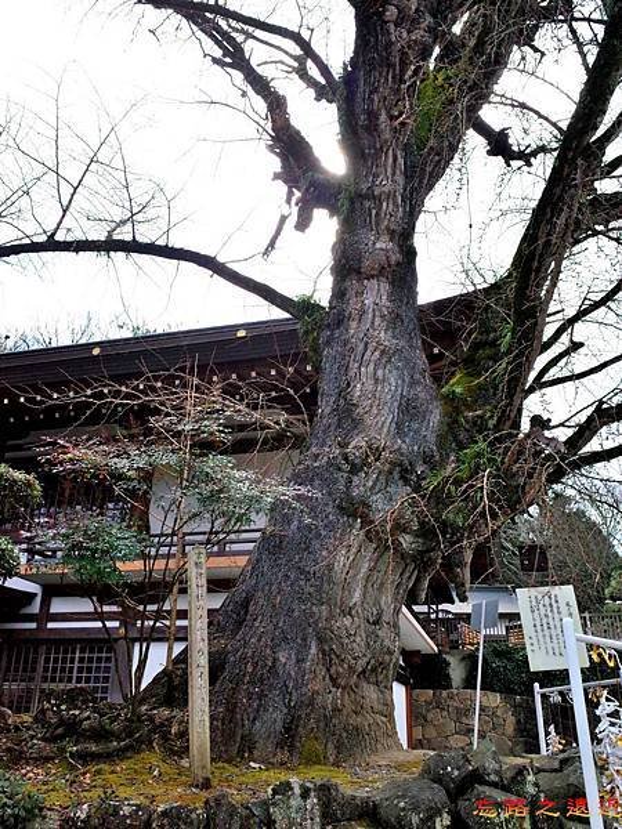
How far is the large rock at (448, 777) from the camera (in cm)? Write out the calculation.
Edges: (430, 755), (471, 785)
Physical size ≈ 20.7 cm
Size in the image = √((471 - 430)² + (785 - 755)²) = 51 px
Focal length ≈ 680 px
Depth = focal length · physical size / size in the image = 680 · 20.7 / 51 = 276.0 cm
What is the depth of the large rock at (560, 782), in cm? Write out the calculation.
Edges: (538, 787), (583, 776)
Physical size ≈ 18.2 cm
Size in the image = √((583 - 538)² + (787 - 776)²) = 46 px
Depth = focal length · physical size / size in the image = 680 · 18.2 / 46 = 269.0 cm
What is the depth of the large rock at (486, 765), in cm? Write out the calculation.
Edges: (480, 741), (499, 786)
Physical size ≈ 20.3 cm
Size in the image = √((499 - 480)² + (786 - 741)²) = 49 px
Depth = focal length · physical size / size in the image = 680 · 20.3 / 49 = 281.7 cm
